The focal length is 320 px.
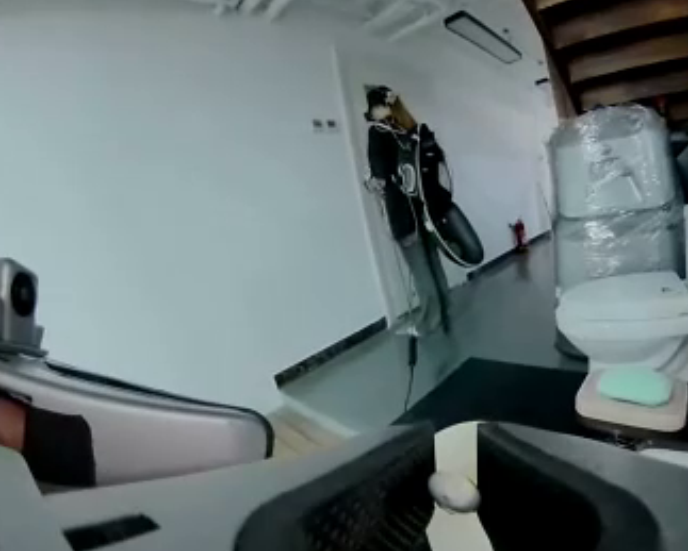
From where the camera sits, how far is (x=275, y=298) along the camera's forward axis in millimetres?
1971

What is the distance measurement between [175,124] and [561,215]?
1.95m

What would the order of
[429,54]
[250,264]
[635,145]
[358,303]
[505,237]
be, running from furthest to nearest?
[505,237] → [429,54] → [358,303] → [250,264] → [635,145]

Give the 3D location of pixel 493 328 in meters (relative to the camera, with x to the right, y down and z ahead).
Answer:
(0.917, 0.350, 1.856)

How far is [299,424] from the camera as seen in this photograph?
1.67 meters

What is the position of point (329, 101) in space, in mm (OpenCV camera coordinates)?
(-155, -1182, 2093)

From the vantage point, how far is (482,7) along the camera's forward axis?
2.21m

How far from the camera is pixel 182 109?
5.354 feet

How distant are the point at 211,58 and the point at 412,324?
2.14m

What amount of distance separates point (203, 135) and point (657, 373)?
80.23 inches

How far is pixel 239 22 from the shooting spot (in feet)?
5.66

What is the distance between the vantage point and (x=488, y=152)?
3133 millimetres

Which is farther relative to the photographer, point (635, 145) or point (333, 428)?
point (333, 428)

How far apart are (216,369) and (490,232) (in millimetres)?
2854

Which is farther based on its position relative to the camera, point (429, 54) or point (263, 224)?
point (429, 54)

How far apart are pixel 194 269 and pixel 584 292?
1792mm

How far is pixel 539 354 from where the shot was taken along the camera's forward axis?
4.462 ft

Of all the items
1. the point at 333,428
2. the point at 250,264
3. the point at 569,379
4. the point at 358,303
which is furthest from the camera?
the point at 358,303

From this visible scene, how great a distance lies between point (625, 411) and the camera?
0.24 metres

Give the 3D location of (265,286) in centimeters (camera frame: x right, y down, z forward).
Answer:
(-45.7, 6.2, 193.8)

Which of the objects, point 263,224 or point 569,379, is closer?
point 569,379

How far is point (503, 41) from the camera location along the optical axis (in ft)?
7.44

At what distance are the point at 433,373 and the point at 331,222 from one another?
3.810ft
